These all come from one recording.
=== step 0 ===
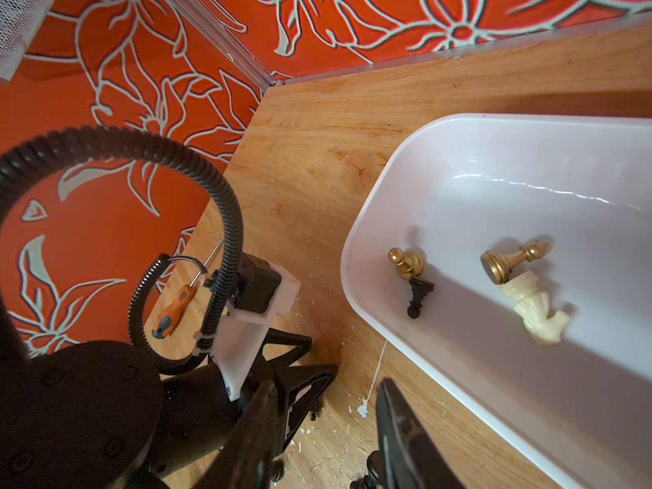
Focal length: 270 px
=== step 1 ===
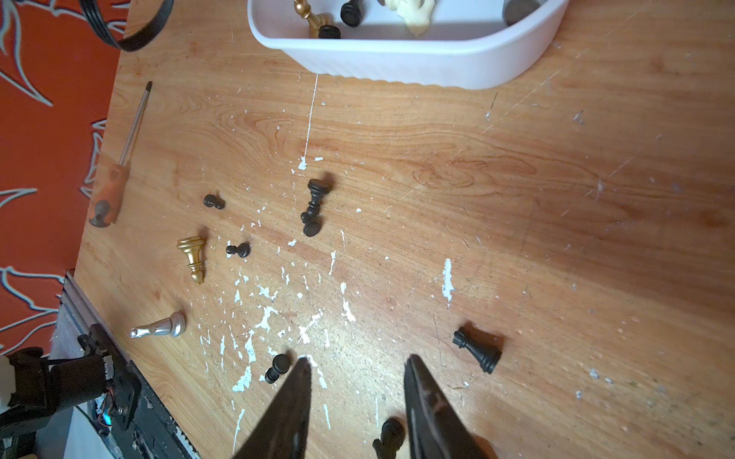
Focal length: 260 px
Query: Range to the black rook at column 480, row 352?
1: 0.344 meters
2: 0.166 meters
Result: 2
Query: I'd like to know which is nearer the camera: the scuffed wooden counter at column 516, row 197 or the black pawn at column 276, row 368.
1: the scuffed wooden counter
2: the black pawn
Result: 1
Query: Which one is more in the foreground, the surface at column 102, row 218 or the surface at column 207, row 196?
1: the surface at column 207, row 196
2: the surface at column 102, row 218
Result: 1
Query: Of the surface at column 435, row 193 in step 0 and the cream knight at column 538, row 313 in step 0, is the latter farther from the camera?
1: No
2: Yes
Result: 1
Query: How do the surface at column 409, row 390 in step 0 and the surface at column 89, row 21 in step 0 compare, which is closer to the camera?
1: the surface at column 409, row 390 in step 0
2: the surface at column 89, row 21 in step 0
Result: 1
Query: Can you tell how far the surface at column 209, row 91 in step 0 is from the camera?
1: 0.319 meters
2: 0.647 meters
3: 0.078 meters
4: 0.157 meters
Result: 2
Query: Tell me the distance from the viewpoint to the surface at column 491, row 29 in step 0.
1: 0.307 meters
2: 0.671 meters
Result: 1
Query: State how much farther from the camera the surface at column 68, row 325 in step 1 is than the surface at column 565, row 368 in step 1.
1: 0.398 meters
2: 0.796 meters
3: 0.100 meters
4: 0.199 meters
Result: 1
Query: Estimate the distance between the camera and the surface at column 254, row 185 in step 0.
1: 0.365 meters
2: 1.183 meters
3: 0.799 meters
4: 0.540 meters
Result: 4
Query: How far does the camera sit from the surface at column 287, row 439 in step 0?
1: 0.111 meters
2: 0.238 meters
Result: 2
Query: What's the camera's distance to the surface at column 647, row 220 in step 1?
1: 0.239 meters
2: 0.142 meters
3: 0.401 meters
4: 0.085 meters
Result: 2
